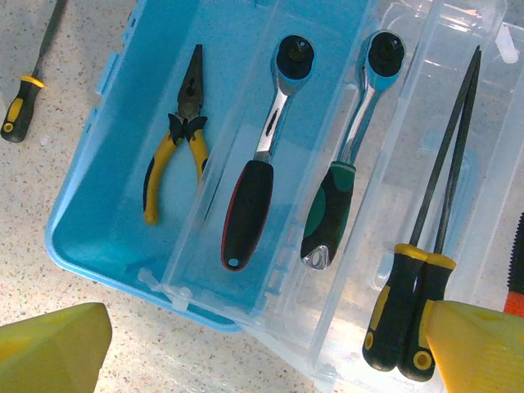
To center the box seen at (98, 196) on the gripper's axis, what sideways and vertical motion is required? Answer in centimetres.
left 12.7; down 3.3
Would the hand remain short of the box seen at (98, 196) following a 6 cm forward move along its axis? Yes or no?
Yes
